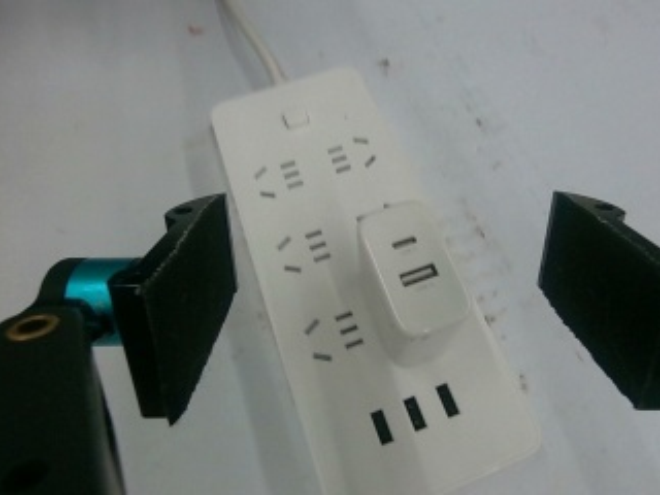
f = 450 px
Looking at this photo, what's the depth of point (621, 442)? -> 187 mm
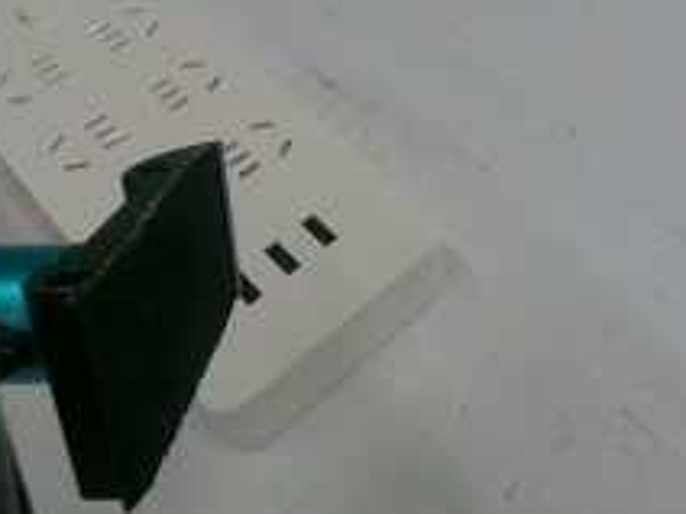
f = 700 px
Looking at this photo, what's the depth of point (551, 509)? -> 192 mm
